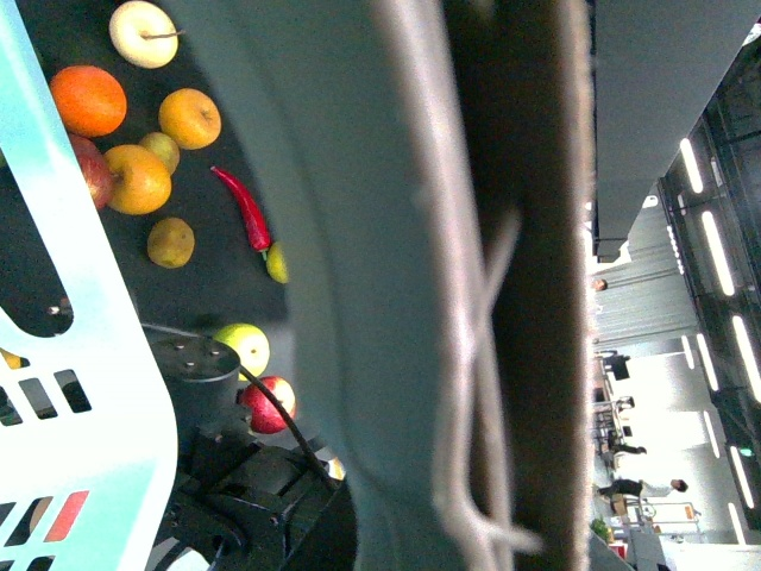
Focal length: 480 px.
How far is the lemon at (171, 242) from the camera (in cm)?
52.8
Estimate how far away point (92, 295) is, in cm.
18.5
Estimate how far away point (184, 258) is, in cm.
52.7
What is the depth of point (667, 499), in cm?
7.8
